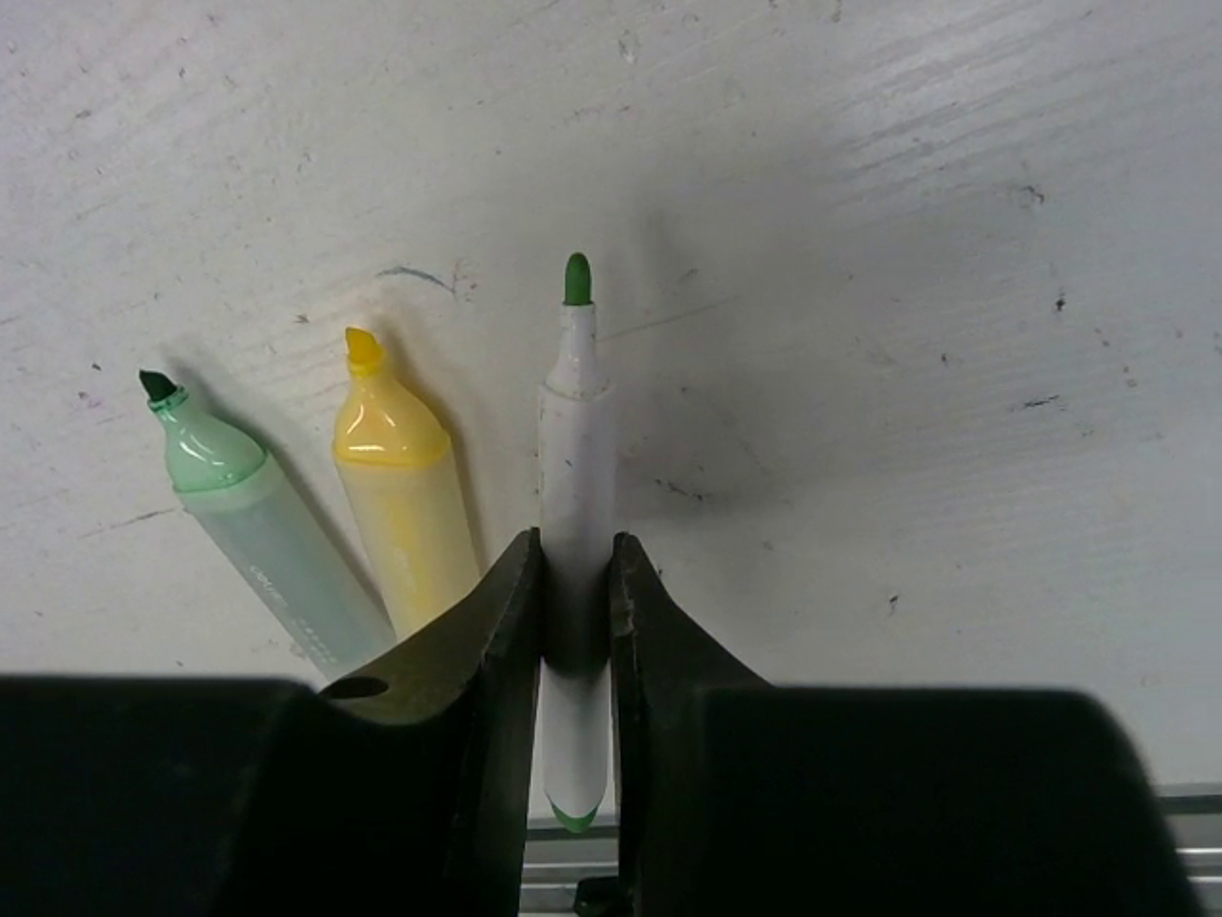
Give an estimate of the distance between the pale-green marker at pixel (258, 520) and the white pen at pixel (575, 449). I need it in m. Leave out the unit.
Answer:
0.081
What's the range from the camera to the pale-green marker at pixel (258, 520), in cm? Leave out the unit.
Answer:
16.0
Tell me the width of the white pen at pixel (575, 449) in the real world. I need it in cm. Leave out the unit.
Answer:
1.2
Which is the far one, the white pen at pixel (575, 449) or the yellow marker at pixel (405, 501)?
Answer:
yellow marker
